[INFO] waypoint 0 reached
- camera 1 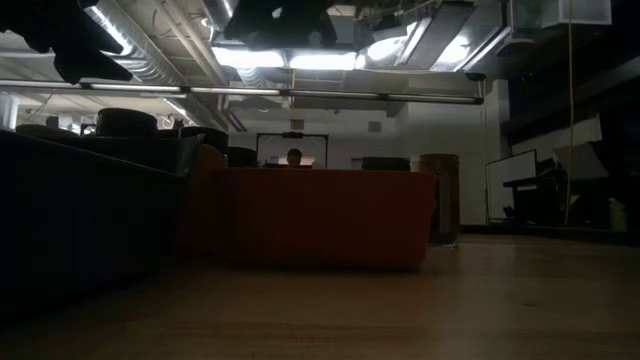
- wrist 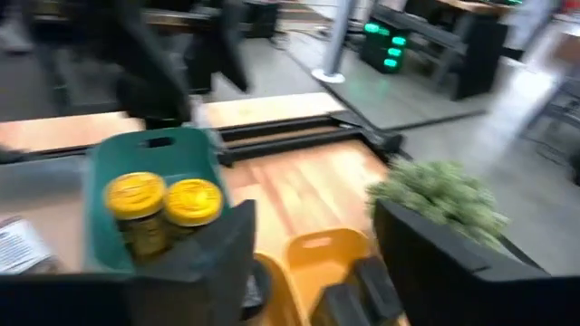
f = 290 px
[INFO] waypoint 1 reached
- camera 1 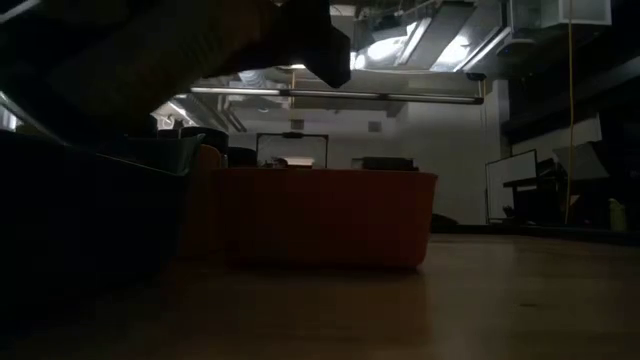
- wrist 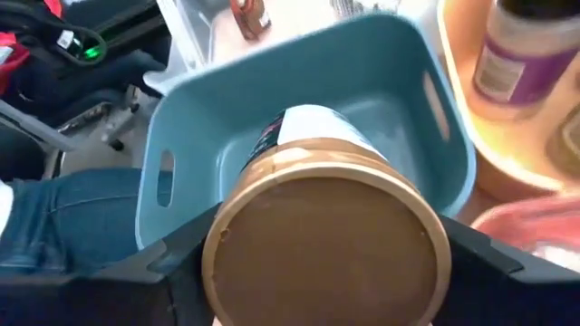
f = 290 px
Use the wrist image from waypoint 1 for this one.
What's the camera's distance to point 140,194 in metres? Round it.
Depth: 0.21 m.
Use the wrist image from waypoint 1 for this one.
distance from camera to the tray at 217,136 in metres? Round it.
I'd estimate 0.28 m.
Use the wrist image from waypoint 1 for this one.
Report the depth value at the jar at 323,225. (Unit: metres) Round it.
0.07 m, roughly.
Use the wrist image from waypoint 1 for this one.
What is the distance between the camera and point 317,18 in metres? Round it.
0.32 m or so.
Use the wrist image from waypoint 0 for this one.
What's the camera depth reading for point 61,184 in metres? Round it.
Close to 0.37 m.
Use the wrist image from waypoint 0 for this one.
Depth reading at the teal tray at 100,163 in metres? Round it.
The teal tray at 100,163 sits about 0.37 m away.
